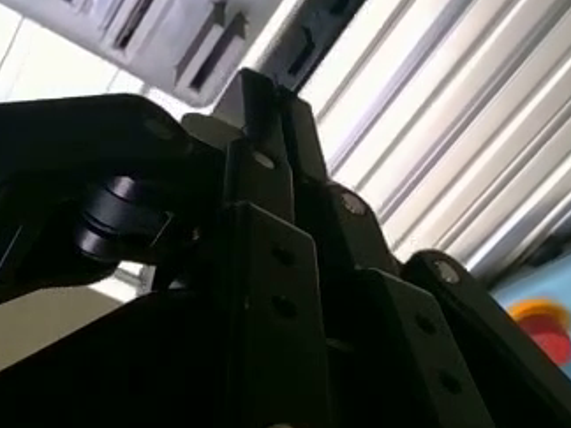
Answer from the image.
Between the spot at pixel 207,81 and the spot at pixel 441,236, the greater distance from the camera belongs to the spot at pixel 441,236.
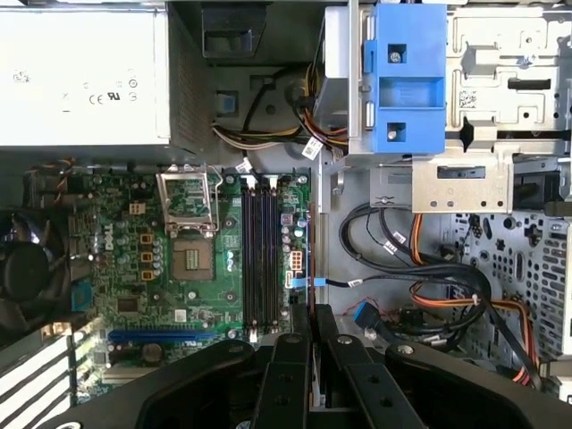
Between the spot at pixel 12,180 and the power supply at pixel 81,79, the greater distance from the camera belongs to the spot at pixel 12,180.
